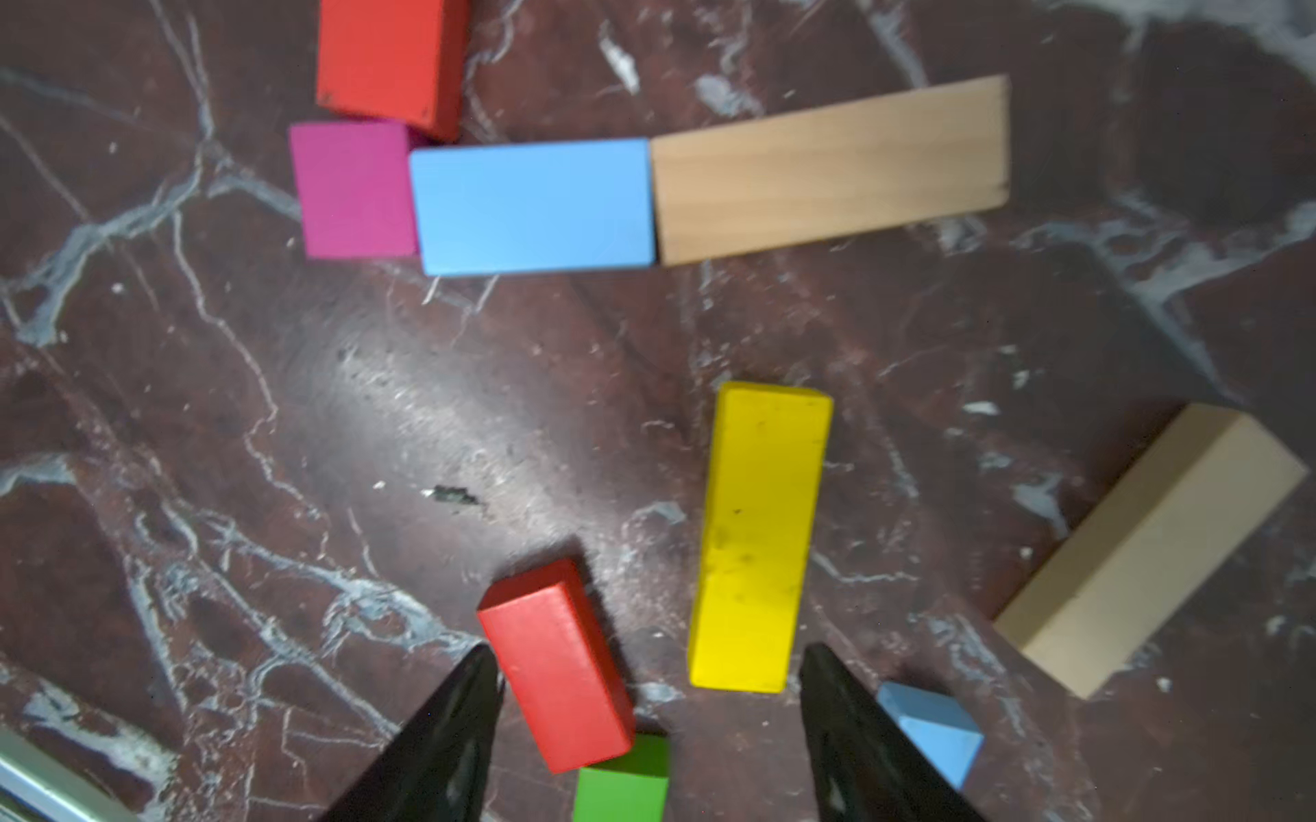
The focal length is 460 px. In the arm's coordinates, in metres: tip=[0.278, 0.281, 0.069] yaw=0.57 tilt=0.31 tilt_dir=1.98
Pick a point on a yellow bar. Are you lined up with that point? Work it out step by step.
Yellow bar: pixel (770, 429)
Going straight down, the gripper lands at: (641, 538)
Offset right in the image ~ 0.036 m
Offset up in the image ~ 0.038 m
Image right, in the arm's axes = (cos(yaw), sin(yaw)) = (cos(0.57), sin(0.57)) = (0.842, 0.540)
Image up, in the arm's axes = (-sin(yaw), cos(yaw)) = (-0.540, 0.842)
Move = offset right * image right + offset up * image up = 0.036 * (0.842, 0.540) + 0.038 * (-0.540, 0.842) = (0.010, 0.051) m
Target = tip + move = (0.278, 0.281) + (0.010, 0.051) = (0.288, 0.332) m
Distance to move = sqrt(0.010**2 + 0.051**2) = 0.052 m
Lined up (within 0.02 m)? 0.052 >= 0.02, so no
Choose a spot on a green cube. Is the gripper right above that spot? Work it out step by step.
Green cube: pixel (624, 786)
Going straight down, the gripper lands at: (641, 538)
Offset right in the image ~ -0.006 m
Offset up in the image ~ -0.077 m
Image right, in the arm's axes = (cos(yaw), sin(yaw)) = (cos(0.57), sin(0.57)) = (0.842, 0.540)
Image up, in the arm's axes = (-sin(yaw), cos(yaw)) = (-0.540, 0.842)
Move = offset right * image right + offset up * image up = -0.006 * (0.842, 0.540) + (-0.077) * (-0.540, 0.842) = (0.037, -0.068) m
Target = tip + move = (0.278, 0.281) + (0.037, -0.068) = (0.315, 0.213) m
Distance to move = sqrt(0.037**2 + (-0.068)**2) = 0.077 m
Lined up (within 0.02 m)? 0.077 >= 0.02, so no
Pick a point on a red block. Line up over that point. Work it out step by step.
Red block: pixel (537, 618)
Going straight down, the gripper lands at: (641, 538)
Offset right in the image ~ -0.032 m
Offset up in the image ~ -0.019 m
Image right, in the arm's axes = (cos(yaw), sin(yaw)) = (cos(0.57), sin(0.57)) = (0.842, 0.540)
Image up, in the arm's axes = (-sin(yaw), cos(yaw)) = (-0.540, 0.842)
Move = offset right * image right + offset up * image up = -0.032 * (0.842, 0.540) + (-0.019) * (-0.540, 0.842) = (-0.017, -0.033) m
Target = tip + move = (0.278, 0.281) + (-0.017, -0.033) = (0.261, 0.248) m
Distance to move = sqrt((-0.017)**2 + (-0.033)**2) = 0.037 m
Lined up to begin with (within 0.02 m)? 0.037 >= 0.02, so no
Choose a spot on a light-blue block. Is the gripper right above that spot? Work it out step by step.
Light-blue block: pixel (541, 207)
Going straight down, the gripper lands at: (641, 538)
Offset right in the image ~ -0.026 m
Offset up in the image ~ 0.093 m
Image right, in the arm's axes = (cos(yaw), sin(yaw)) = (cos(0.57), sin(0.57)) = (0.842, 0.540)
Image up, in the arm's axes = (-sin(yaw), cos(yaw)) = (-0.540, 0.842)
Move = offset right * image right + offset up * image up = -0.026 * (0.842, 0.540) + 0.093 * (-0.540, 0.842) = (-0.072, 0.064) m
Target = tip + move = (0.278, 0.281) + (-0.072, 0.064) = (0.206, 0.345) m
Distance to move = sqrt((-0.072)**2 + 0.064**2) = 0.096 m
Lined up (within 0.02 m)? 0.096 >= 0.02, so no
